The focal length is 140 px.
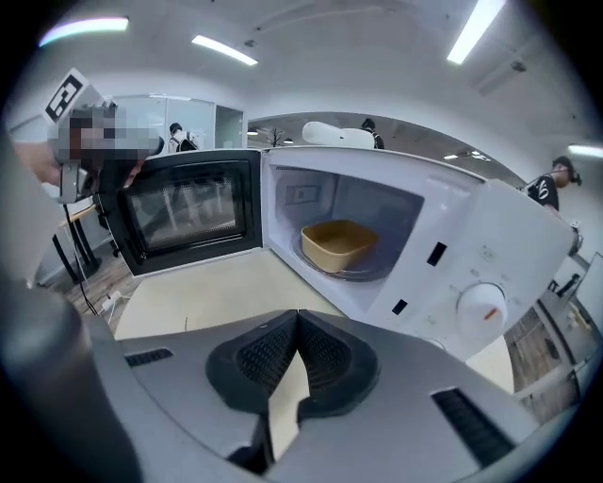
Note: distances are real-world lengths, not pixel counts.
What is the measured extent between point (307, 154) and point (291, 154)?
0.041m

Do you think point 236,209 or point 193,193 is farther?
point 236,209

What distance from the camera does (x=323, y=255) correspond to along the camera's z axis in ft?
0.854

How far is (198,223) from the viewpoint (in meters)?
0.274

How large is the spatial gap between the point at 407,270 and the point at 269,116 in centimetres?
438.0

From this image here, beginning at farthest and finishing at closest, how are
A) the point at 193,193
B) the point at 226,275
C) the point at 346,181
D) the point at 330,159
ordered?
1. the point at 346,181
2. the point at 226,275
3. the point at 193,193
4. the point at 330,159

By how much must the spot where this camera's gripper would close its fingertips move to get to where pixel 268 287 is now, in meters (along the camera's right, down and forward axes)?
(-0.061, 0.048, 0.185)

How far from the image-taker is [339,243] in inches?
14.02

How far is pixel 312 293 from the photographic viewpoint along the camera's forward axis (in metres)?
0.286

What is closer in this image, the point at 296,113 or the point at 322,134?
the point at 322,134

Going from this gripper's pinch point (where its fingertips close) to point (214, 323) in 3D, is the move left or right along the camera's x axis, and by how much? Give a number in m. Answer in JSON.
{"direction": "left", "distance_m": 0.143}

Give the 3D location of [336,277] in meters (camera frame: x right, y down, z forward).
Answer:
(0.071, 0.074, 0.266)

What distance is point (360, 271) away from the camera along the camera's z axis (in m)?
0.279

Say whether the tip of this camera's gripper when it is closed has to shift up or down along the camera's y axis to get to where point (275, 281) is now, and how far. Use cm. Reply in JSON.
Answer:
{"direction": "down", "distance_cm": 4.0}

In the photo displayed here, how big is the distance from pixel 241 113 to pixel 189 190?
15.090 ft

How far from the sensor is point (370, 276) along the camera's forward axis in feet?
0.890

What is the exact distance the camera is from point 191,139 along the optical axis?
236.5 centimetres

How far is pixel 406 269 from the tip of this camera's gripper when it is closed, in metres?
0.127

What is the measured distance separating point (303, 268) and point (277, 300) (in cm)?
8.4

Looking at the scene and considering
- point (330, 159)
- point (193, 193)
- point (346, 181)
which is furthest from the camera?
point (346, 181)

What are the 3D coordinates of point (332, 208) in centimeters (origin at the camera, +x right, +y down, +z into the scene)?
(11.4, -11.3, 49.3)

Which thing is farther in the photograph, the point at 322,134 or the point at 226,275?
the point at 226,275

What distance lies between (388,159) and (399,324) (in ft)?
0.628

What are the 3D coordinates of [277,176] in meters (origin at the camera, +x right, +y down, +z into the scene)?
(-0.053, -0.145, 0.312)

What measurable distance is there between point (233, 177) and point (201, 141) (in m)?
3.865

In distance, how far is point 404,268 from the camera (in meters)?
0.134

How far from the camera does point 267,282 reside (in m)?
0.301
